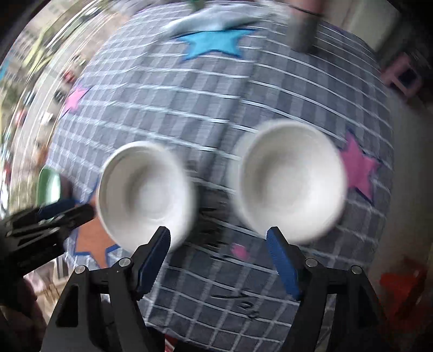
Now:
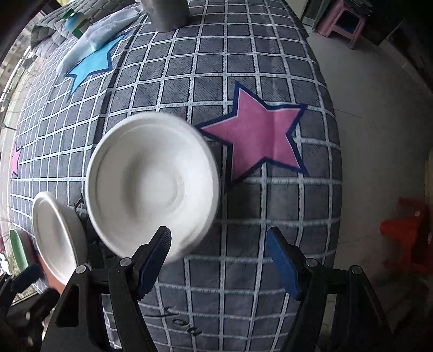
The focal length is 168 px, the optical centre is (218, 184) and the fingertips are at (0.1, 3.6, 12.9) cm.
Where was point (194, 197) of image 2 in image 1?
[317, 202]
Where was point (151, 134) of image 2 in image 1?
[297, 140]
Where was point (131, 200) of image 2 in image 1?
[260, 187]
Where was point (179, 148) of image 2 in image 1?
[315, 159]
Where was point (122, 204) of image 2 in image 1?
[252, 188]
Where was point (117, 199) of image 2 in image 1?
[250, 183]
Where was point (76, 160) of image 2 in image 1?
[193, 126]
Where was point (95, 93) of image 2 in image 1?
[225, 72]
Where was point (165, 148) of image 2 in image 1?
[300, 154]
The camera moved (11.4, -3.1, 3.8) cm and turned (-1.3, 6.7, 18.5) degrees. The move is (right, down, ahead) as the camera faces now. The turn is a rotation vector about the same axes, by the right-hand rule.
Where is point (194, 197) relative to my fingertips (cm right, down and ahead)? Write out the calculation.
Match in image 1: (317, 202)
Lens distortion: too large to triangulate
Depth ≈ 14.0 cm
Right of the camera = (x - centre x) · depth / focal length = (194 - 218) · 14.0 / 168 = -2.0 cm
Down from the camera = (y - centre y) · depth / focal length = (197 - 184) · 14.0 / 168 = 1.1 cm
Offset = (right, down, depth) - fingertips = (-2.0, 1.1, 14.0) - (0.1, 3.6, 12.9) = (-2.1, -2.5, 1.1) cm
Between the fingers? no
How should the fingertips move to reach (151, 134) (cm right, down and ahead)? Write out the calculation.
Match in image 1: (297, 140)
Lens distortion: too large to triangulate
Depth ≈ 13.2 cm
Right of the camera ≈ -5.8 cm
Down from the camera ≈ -4.3 cm
Offset = (right, down, depth) - fingertips = (-5.8, -4.3, 13.2) - (0.1, 3.6, 12.9) = (-5.9, -7.9, 0.3) cm
Between the fingers? no
